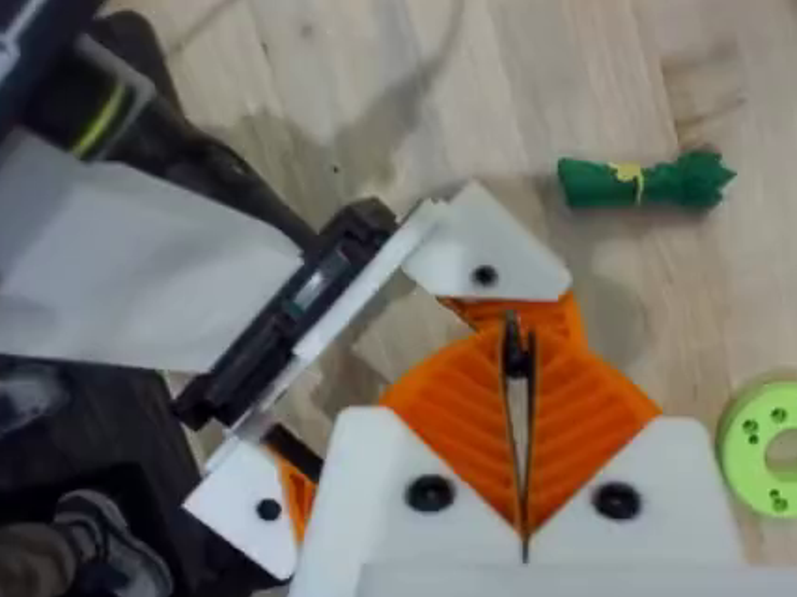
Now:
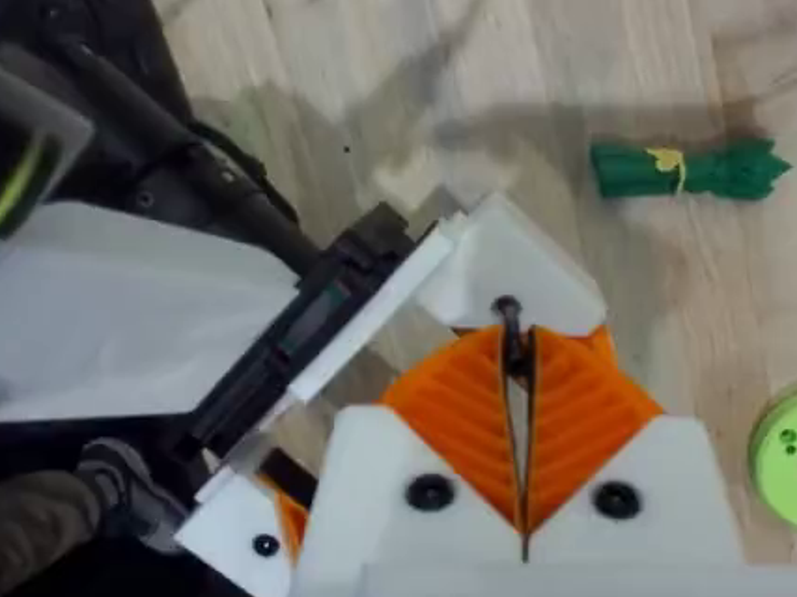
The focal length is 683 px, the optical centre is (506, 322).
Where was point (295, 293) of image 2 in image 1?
[299, 263]
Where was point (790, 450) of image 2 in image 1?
[753, 439]
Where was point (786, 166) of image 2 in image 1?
[732, 174]
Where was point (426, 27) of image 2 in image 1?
[407, 58]
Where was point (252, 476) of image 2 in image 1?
[257, 443]
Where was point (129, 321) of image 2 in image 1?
[160, 269]
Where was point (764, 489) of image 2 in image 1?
[730, 477]
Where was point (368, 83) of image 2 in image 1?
[355, 109]
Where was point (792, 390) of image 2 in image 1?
[752, 383]
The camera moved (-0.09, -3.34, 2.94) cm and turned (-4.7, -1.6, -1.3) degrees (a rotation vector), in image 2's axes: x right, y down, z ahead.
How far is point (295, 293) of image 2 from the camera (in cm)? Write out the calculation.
In image 1: (299, 263)
Lens distortion: small
With the camera's turn undone = (299, 263) rotated by (4.7, 1.6, 1.3) degrees = (320, 202)
Parallax in y = 202 − 293 = -91 px
Pixels from centre = 202 − 322 = -120 px
Depth = (focal length × move down − pixels from centre × move ahead) / parallax = (683 × (-3.34) − (-120) × 2.94) / (-91) = (-2281.22 − (-352.8)) / (-91) = -1928.42 / (-91) = 21.2 cm
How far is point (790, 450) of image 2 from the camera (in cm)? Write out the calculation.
In image 1: (753, 439)
Lens distortion: small
With the camera's turn undone = (753, 439) rotated by (4.7, 1.6, 1.3) degrees = (770, 389)
Parallax in y = 389 − 450 = -61 px
Pixels from centre = 389 − 322 = 67 px
Depth = (focal length × move down − pixels from centre × move ahead) / parallax = (683 × (-3.34) − 67 × 2.94) / (-61) = (-2281.22 − 196.98) / (-61) = -2478.2 / (-61) = 40.6 cm
